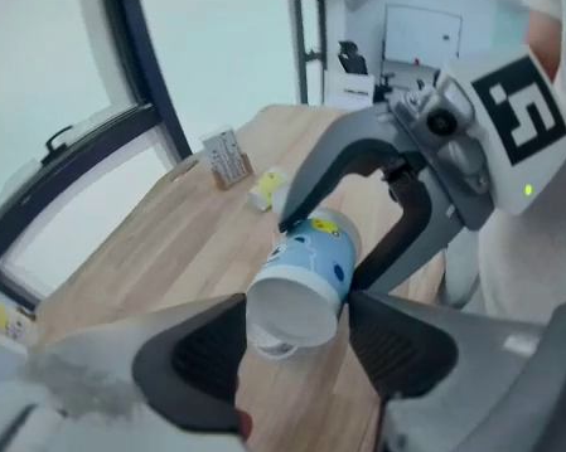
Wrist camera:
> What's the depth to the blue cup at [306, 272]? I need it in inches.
About 4.4 in from the camera.
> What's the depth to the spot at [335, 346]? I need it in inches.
About 9.8 in from the camera.
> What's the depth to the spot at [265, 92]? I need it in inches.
About 51.0 in from the camera.
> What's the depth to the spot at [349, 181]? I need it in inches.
About 17.9 in from the camera.
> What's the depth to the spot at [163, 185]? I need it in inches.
About 21.0 in from the camera.
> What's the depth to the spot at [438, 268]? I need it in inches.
About 11.2 in from the camera.
